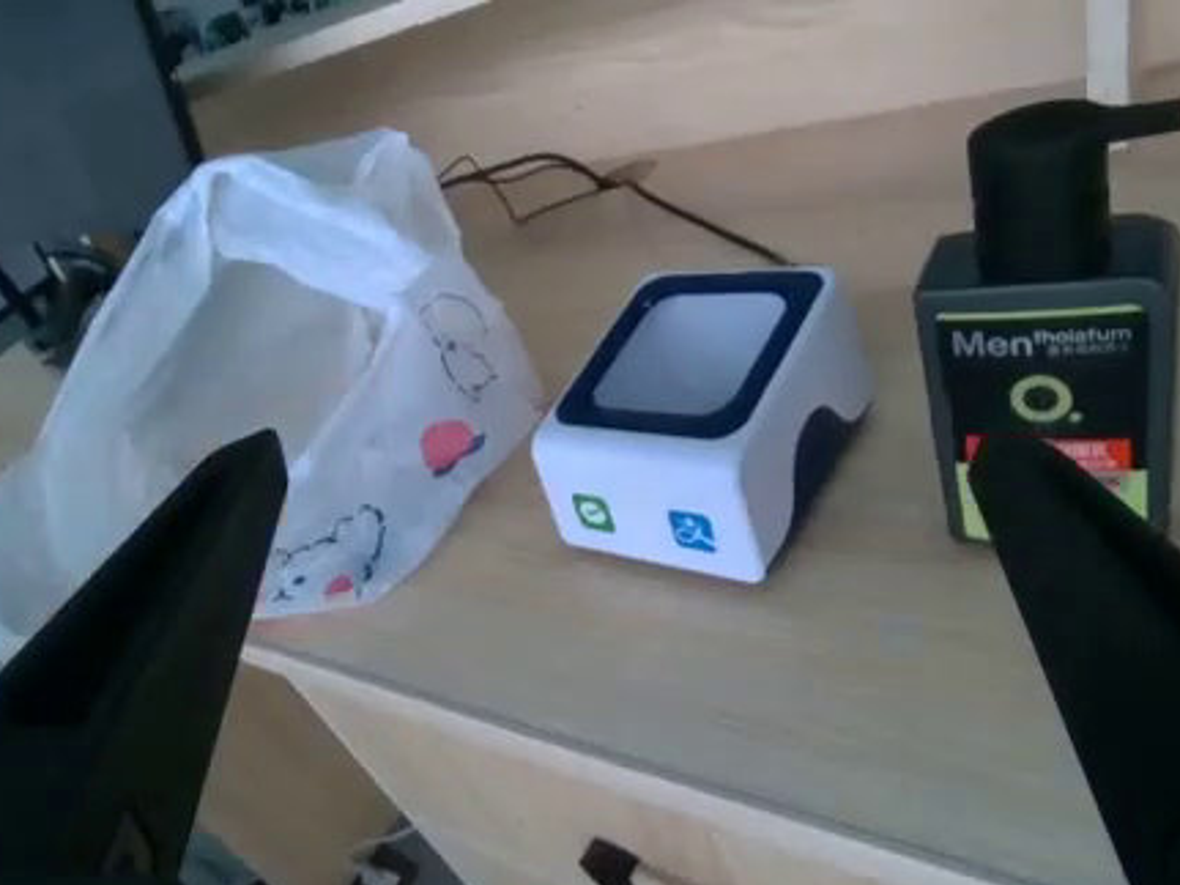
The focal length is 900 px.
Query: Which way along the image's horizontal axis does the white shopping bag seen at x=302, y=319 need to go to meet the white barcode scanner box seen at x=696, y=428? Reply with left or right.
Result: Right.
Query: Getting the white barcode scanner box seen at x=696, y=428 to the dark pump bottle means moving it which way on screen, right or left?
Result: Right.
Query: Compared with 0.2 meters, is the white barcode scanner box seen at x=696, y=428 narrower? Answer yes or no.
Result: Yes.
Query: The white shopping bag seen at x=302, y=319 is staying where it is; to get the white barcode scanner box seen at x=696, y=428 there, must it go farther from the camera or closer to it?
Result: Farther.
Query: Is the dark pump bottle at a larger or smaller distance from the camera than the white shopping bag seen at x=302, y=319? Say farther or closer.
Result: Closer.
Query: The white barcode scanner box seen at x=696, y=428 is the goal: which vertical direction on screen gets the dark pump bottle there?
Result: Down.
